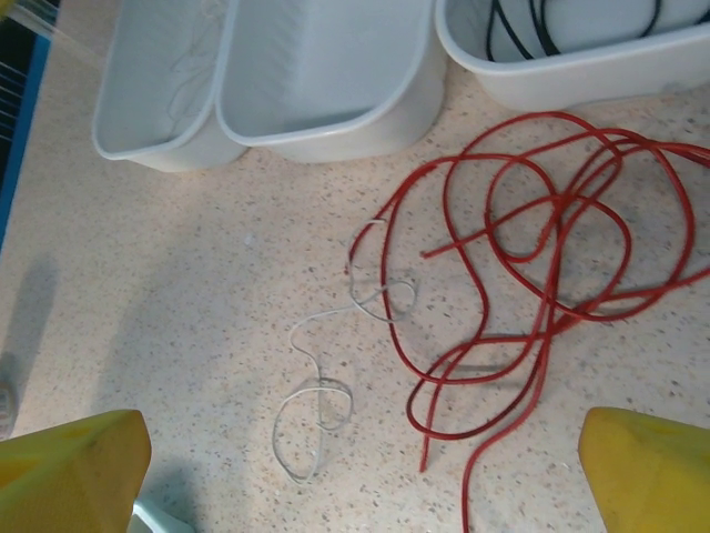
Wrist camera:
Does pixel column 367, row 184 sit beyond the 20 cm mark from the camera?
yep
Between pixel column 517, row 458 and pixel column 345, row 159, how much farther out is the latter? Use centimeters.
Depth difference is 8.3 cm.
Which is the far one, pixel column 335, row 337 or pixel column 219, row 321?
The farther one is pixel column 219, row 321.
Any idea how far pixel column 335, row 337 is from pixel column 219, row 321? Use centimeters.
It comes to 11.5 cm.
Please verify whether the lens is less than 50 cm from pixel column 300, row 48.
yep
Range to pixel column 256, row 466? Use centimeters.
Looks like 31.1 cm.
